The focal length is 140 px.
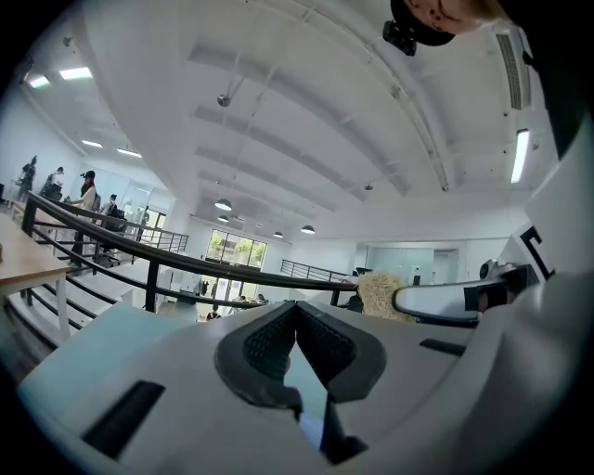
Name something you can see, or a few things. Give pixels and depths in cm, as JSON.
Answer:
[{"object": "sponge", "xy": [380, 295], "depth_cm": 12.1}]

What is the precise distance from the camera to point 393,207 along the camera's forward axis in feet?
12.387

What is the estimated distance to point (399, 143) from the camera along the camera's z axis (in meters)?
2.137

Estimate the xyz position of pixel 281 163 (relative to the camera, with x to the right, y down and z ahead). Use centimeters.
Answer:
(-37.8, -192.6, 377.9)

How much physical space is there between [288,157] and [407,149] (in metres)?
2.851

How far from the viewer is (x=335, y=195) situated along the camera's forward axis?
4703 mm

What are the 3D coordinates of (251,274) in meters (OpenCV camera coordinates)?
(-0.280, 0.281, 0.844)

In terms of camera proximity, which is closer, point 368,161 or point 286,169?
point 368,161

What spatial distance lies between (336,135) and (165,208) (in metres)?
5.440

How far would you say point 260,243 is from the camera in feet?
21.034

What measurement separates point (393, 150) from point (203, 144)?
16.041 ft

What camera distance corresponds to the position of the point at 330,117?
202.5cm

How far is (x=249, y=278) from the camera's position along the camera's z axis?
2.725 ft

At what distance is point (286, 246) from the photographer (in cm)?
663.7

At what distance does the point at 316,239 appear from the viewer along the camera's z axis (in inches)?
226.58

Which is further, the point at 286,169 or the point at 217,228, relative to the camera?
the point at 217,228

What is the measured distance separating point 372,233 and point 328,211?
6.971ft

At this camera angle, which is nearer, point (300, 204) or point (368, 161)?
point (368, 161)
